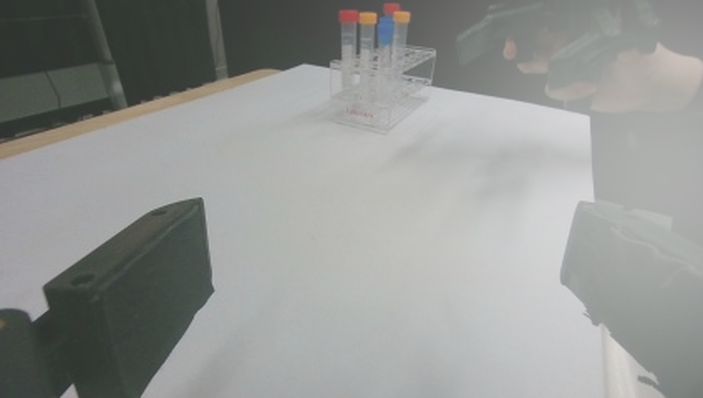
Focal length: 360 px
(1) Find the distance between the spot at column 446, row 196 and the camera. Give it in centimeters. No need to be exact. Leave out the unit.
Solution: 32
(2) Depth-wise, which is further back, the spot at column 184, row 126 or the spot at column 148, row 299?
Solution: spot at column 184, row 126
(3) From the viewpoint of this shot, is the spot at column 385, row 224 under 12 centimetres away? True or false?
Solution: false
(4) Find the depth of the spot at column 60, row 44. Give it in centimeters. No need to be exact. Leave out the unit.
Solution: 157
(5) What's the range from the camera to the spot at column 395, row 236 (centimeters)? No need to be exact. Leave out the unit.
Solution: 27
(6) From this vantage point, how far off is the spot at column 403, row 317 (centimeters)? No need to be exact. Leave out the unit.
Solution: 20
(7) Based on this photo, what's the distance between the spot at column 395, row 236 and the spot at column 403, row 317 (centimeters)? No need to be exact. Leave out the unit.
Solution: 7
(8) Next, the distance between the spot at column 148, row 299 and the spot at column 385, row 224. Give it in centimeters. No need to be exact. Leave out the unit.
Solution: 22
